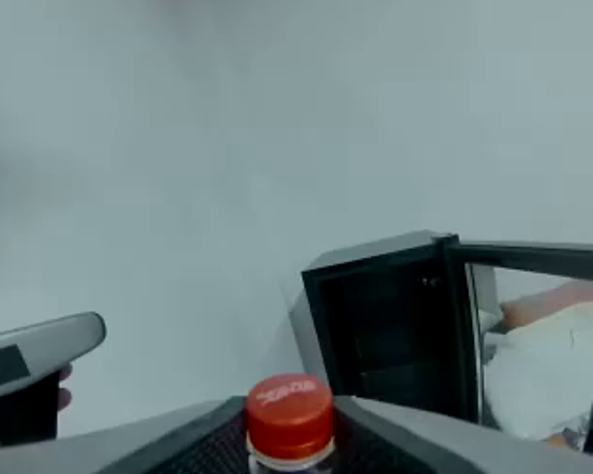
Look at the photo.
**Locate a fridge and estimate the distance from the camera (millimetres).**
(385,322), 966 mm

